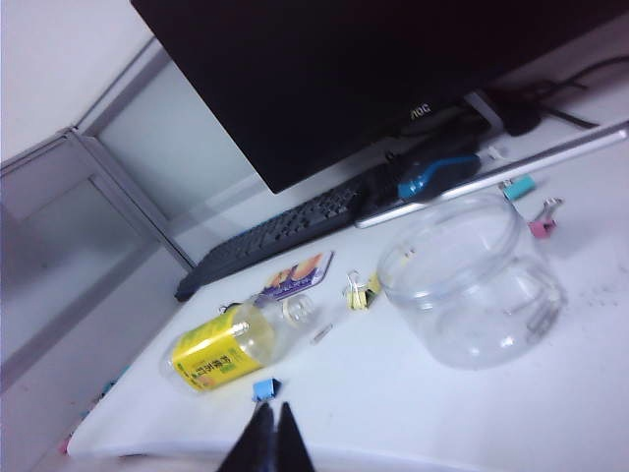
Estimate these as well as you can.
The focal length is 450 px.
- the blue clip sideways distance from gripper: 0.044 m left
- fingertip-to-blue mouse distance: 0.426 m
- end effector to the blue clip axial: 0.202 m
